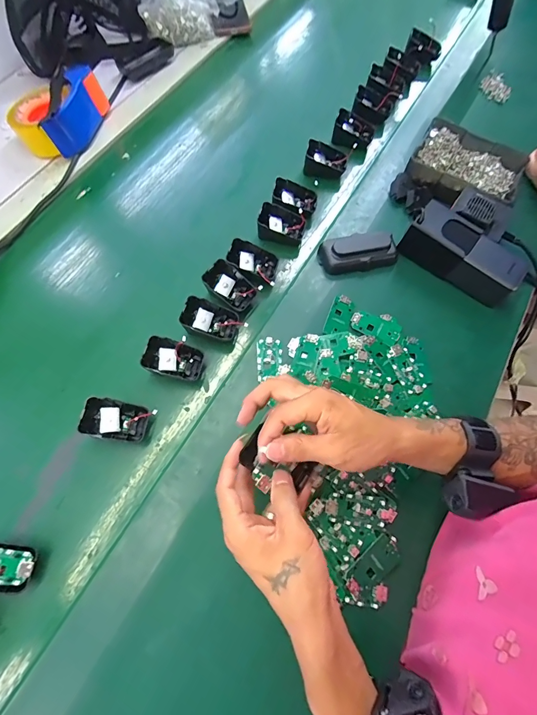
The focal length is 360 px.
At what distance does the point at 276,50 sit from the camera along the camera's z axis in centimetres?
77.1

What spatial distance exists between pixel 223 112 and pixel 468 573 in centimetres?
77.3

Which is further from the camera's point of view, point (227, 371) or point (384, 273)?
point (384, 273)

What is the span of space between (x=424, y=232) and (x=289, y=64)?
0.578 m

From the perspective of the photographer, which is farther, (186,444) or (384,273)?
(384,273)

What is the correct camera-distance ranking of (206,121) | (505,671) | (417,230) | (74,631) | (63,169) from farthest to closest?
1. (206,121)
2. (63,169)
3. (417,230)
4. (74,631)
5. (505,671)

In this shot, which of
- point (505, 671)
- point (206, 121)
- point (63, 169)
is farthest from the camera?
point (206, 121)

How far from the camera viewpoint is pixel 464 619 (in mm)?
278

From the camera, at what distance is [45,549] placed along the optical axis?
0.387m

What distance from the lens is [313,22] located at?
0.725 meters

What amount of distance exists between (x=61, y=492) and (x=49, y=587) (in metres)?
0.094

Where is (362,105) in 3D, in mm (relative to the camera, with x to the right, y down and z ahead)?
(161, -435, 620)

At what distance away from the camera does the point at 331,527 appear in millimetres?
375

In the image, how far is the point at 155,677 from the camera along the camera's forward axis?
0.339 metres

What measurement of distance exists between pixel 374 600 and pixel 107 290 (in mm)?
565

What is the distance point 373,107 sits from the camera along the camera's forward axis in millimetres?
633

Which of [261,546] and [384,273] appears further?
[384,273]

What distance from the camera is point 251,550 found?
0.280m

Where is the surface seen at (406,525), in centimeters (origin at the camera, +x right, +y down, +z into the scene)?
(15.2, 18.5, 39.6)

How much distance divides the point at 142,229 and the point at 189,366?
10.79 inches

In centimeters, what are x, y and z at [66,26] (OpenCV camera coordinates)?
(-40.1, -65.6, 71.5)

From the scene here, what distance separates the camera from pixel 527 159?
0.565m

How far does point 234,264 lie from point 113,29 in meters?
0.643
